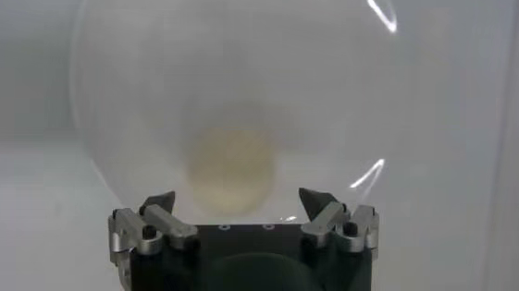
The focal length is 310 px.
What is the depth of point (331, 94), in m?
0.315
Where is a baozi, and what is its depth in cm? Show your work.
Position in the image: (230, 167)
Edges: (190, 170), (274, 173)
Size in the image = sqrt((274 - 190)**2 + (173 - 170)**2) = 84 px
Physical size ~ 8.5 cm
Depth = focal length * physical size / size in the image = 310 * 8.5 / 84 = 31.4 cm
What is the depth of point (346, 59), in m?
0.314
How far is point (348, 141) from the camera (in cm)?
32.6
